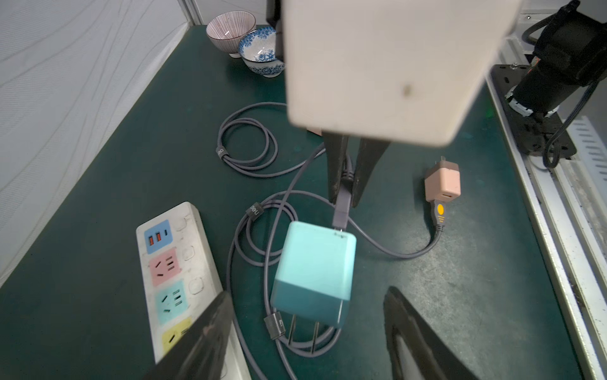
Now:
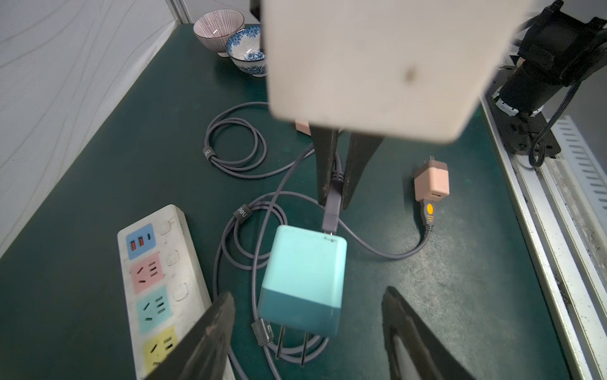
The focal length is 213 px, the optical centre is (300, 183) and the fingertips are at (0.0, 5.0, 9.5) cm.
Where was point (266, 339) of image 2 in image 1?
[278, 333]
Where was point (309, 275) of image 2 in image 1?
[320, 268]
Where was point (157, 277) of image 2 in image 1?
[174, 271]
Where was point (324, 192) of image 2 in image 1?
[334, 190]
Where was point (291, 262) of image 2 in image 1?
[303, 256]
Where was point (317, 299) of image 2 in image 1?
[327, 292]
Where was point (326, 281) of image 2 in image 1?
[336, 274]
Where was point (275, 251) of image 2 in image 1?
[287, 245]
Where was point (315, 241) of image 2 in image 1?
[325, 236]
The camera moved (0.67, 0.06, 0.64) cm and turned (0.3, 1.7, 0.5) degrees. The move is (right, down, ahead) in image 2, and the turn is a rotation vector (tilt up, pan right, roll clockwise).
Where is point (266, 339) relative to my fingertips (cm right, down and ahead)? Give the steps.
Same point in image 1: (278, 333)
Lens distortion: small
Corrected for the turn = (278, 333) rotated by (-0.3, -1.7, -0.5) degrees = (273, 335)
Shift in x = 273 − 266 = 7 px, too small to triangulate
Estimated depth ≈ 23.6 cm
Right of the camera ≈ -3.8 cm
Down from the camera ≈ 16.2 cm
From the fingertips = (right, down, depth) − fingertips = (-3.8, 16.2, 23.6) − (0.0, 5.0, 9.5) = (-3.8, 11.2, 14.1) cm
Would the fingertips close on that exact spot? no
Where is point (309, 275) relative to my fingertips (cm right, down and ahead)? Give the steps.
Same point in image 1: (320, 268)
Lens distortion: small
Corrected for the turn = (320, 268) rotated by (-0.3, -1.7, -0.5) degrees = (314, 269)
Shift in y = 269 − 275 = -6 px, too small to triangulate
Estimated depth ≈ 10.5 cm
Right of the camera ≈ 0.5 cm
Down from the camera ≈ 4.2 cm
From the fingertips = (right, down, depth) − fingertips = (0.5, 4.2, 10.5) − (0.0, 5.0, 9.5) = (0.5, -0.8, 1.0) cm
Would the fingertips close on that exact spot? maybe
